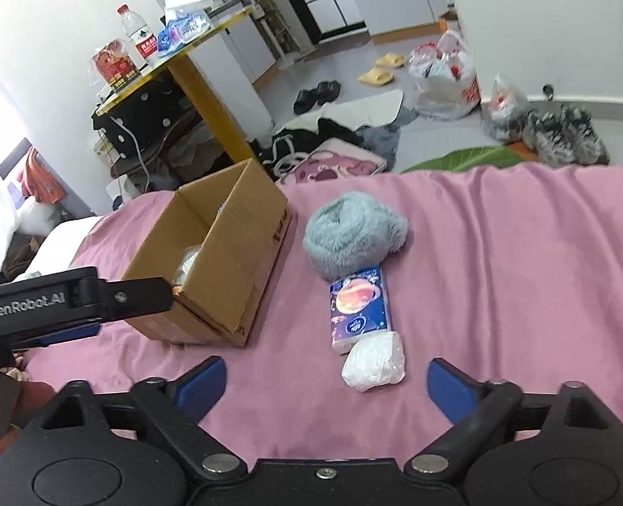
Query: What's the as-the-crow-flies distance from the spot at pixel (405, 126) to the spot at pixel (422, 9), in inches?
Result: 48.8 in
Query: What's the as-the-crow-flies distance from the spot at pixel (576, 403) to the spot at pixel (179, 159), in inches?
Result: 69.6 in
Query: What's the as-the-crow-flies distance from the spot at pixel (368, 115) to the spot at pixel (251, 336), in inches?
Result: 53.9 in
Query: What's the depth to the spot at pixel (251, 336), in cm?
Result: 36.3 cm
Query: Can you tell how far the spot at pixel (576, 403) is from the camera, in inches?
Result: 2.7 in
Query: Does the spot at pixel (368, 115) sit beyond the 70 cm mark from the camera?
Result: Yes
